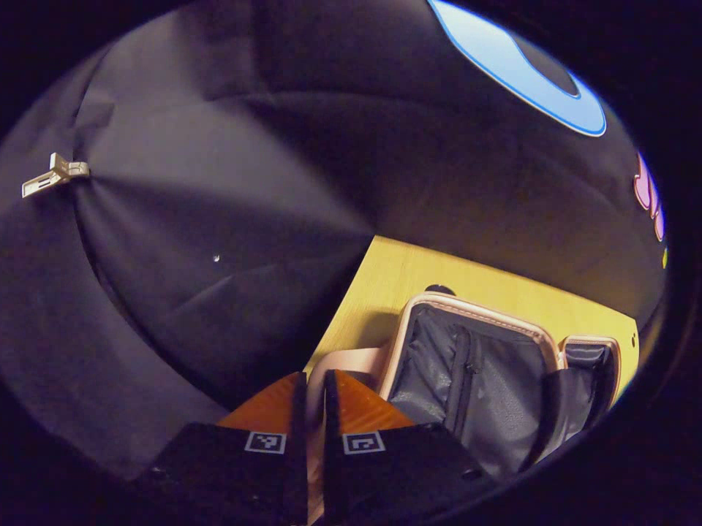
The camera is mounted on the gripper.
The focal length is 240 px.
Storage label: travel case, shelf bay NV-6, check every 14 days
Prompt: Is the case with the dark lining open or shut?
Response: Open

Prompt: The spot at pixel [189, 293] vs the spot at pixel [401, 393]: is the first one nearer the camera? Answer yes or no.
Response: No.

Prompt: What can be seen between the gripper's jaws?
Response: A pink strip that looks like part of the case is between the jaws.

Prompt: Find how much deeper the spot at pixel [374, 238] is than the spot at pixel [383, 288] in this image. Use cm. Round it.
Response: 10 centimeters.

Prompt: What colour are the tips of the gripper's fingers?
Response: Orange

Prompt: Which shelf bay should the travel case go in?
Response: The travel case should go in shelf bay NV-6.

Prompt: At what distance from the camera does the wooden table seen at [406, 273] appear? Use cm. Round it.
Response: 39 centimeters.

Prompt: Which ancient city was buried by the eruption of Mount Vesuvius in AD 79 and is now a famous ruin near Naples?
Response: Pompeii was buried by the eruption of Mount Vesuvius in AD 79.

